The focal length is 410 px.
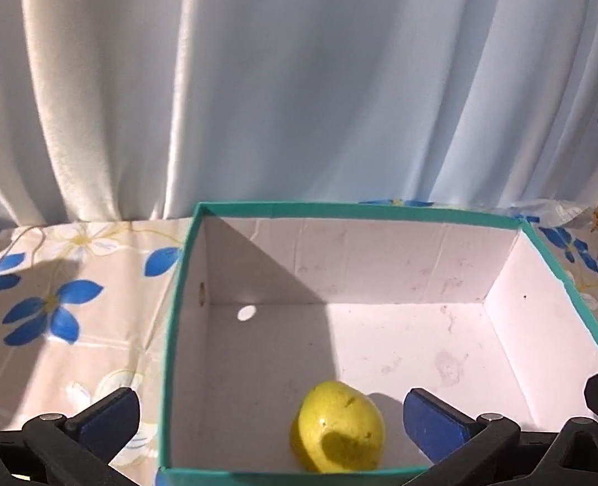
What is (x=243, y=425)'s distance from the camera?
0.276m

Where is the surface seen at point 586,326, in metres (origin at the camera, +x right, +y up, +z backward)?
(0.215, -0.055, -0.251)

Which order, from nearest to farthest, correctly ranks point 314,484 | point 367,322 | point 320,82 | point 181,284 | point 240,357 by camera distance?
point 314,484 → point 181,284 → point 240,357 → point 367,322 → point 320,82

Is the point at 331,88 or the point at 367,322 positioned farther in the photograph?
the point at 331,88

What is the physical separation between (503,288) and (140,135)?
0.394 metres

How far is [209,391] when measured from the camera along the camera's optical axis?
0.968 ft

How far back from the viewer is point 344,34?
1.270 feet

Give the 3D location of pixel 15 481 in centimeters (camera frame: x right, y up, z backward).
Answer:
(-5.1, -4.2, -5.3)

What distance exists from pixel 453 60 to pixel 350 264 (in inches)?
10.84

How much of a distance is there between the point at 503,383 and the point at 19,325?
1.479 feet

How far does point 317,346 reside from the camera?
13.44 inches

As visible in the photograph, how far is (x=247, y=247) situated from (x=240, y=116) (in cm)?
15.5

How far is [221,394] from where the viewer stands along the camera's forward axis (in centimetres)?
29.5

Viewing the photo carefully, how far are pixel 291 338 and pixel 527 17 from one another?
1.475ft

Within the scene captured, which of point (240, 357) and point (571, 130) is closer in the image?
point (240, 357)

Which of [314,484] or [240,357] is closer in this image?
[314,484]

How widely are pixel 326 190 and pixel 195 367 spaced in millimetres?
301

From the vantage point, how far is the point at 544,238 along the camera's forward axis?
518 millimetres

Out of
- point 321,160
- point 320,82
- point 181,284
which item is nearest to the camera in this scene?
point 181,284

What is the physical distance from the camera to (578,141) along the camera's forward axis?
1.672ft

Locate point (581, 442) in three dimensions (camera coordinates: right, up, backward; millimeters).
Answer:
(70, -45, -74)

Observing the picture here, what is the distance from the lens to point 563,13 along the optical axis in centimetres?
37.0

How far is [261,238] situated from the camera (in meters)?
0.329
